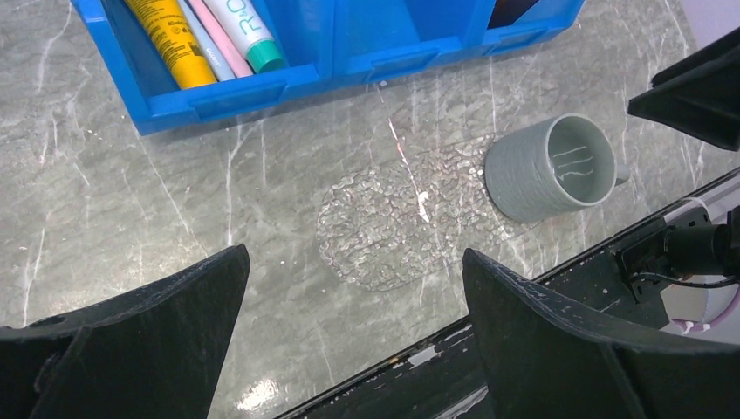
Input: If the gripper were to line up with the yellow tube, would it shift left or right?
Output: left
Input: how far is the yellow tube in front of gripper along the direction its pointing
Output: around 22.1 cm
